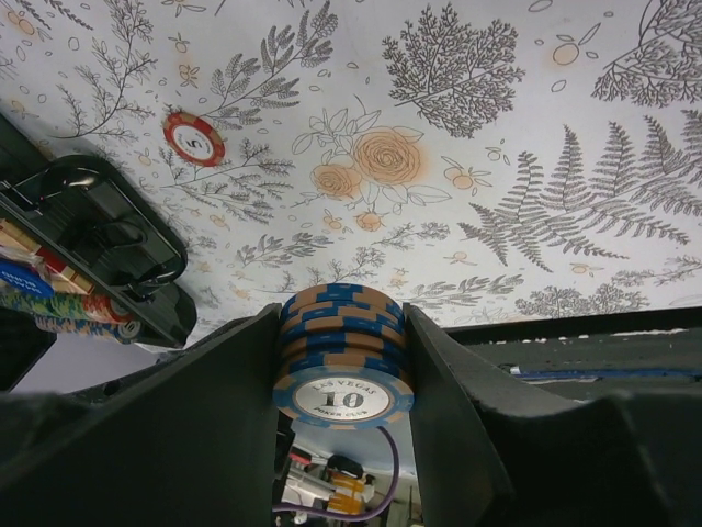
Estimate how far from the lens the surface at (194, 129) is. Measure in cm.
around 25.8 cm
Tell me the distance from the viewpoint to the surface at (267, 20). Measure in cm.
around 19.3 cm
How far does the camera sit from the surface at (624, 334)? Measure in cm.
around 30.8 cm
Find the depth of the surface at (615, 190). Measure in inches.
around 8.4 in
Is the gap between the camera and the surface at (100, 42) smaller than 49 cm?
yes
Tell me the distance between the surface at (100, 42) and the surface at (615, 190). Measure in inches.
around 11.0 in
